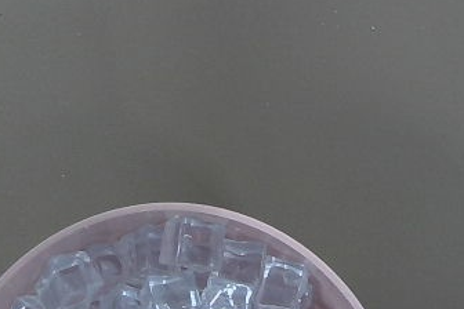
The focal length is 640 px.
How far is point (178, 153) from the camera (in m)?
0.381
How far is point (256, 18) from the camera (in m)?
0.392
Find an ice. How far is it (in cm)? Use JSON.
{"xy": [281, 297], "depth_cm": 30.1}
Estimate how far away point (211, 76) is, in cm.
38.7
